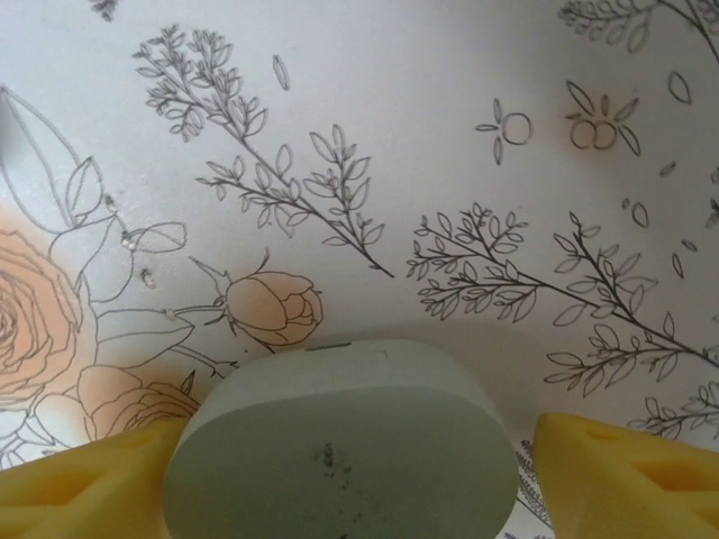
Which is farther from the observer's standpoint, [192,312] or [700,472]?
[192,312]

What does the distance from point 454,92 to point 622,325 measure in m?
0.060

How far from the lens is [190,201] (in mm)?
82

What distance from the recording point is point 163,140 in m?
0.079

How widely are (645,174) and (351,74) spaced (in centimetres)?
5.9

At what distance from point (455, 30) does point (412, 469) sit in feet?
0.246

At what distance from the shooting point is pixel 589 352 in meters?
0.093

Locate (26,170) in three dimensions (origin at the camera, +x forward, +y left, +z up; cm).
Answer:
(7.9, 6.2, 1.8)

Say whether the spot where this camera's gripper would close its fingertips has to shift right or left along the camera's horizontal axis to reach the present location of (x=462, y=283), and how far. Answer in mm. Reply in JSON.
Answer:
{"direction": "right", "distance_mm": 19}

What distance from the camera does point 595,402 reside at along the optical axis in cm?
9.7

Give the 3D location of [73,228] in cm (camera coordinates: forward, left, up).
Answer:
(8.2, 5.5, 0.8)

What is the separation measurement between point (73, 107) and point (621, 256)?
10.8 cm

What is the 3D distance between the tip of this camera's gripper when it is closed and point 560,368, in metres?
0.044

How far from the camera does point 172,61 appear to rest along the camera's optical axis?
0.076m

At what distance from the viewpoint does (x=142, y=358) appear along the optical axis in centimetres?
9.0

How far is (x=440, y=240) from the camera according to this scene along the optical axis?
8.6 cm

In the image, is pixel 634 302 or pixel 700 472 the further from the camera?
pixel 634 302

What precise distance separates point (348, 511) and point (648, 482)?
0.046m

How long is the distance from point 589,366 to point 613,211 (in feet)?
0.110

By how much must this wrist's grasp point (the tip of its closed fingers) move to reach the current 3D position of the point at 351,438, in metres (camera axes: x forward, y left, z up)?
(-0.025, 0.003, 0.009)

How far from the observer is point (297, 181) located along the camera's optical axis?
82 mm

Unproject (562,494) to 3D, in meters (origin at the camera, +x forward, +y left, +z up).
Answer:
(0.079, -0.036, -0.041)

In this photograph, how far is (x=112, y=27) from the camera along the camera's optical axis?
0.074 m
